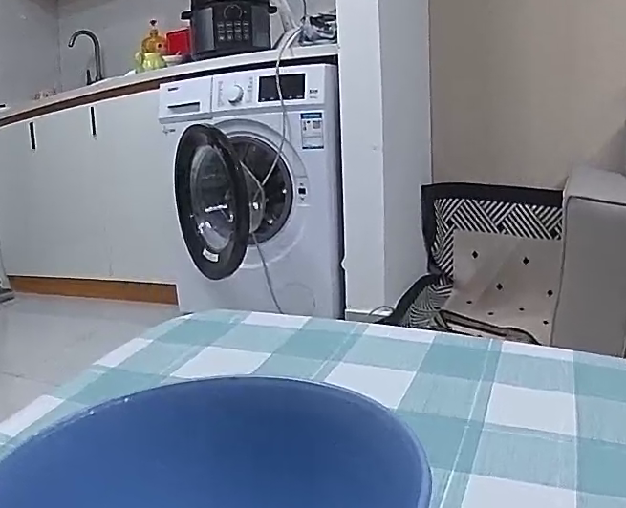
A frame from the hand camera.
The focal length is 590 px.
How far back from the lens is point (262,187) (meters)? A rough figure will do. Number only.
1.8
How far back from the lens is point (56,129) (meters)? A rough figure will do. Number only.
2.3
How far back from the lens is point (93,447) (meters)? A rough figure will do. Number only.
0.2
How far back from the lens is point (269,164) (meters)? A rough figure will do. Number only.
1.8
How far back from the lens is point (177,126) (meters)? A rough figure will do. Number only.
1.9
